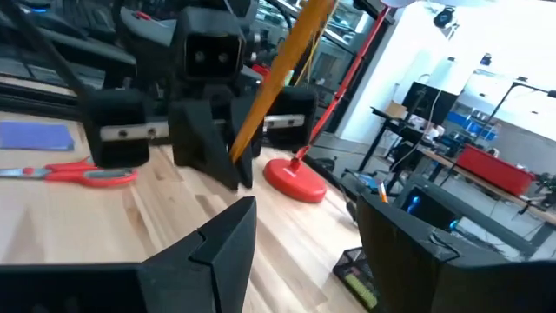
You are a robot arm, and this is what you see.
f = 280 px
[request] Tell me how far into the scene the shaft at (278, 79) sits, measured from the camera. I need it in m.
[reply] I'd say 0.110 meters.
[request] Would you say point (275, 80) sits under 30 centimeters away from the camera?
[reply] yes
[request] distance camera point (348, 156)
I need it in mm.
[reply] It's roughly 4439 millimeters from the lens.
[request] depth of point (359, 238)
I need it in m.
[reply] 0.533 meters or so.
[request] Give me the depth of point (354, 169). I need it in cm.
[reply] That's 388.5 centimeters.
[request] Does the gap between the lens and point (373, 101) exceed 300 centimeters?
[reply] yes
